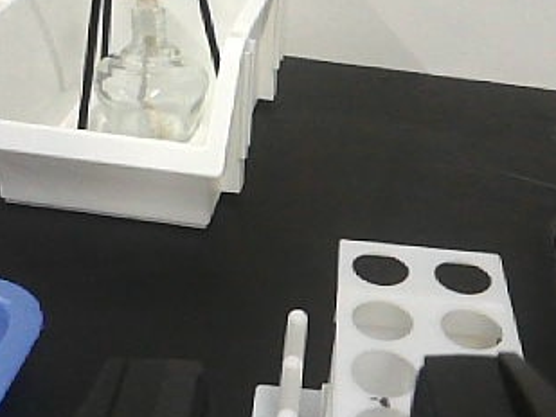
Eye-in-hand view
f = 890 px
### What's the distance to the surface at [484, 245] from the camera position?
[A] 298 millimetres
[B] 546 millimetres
[B] 546 millimetres

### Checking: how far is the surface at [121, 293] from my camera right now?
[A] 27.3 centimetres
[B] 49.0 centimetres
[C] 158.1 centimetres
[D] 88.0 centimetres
[B] 49.0 centimetres

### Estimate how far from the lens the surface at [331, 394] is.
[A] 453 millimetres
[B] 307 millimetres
[B] 307 millimetres

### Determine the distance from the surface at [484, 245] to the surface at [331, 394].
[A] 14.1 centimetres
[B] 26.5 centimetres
[B] 26.5 centimetres

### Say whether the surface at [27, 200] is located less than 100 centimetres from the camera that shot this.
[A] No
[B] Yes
[B] Yes

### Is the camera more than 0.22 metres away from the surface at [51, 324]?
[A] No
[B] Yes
[B] Yes

